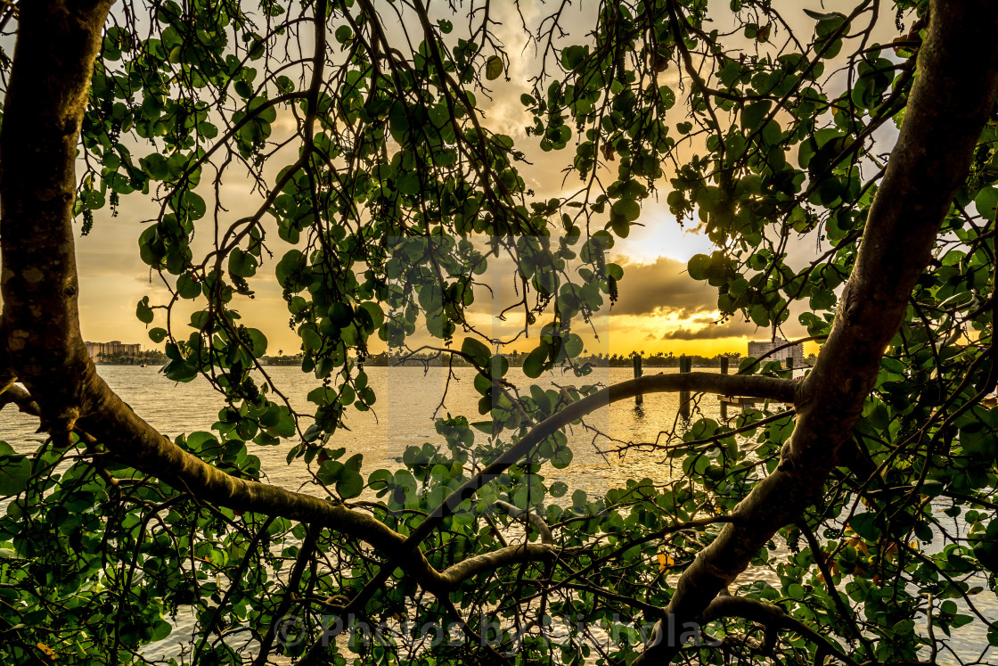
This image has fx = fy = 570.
### Could you estimate how far the curved branch seen at (564, 421) is from the camera?
A. 2.65 m
B. 0.93 m
C. 1.57 m
C. 1.57 m

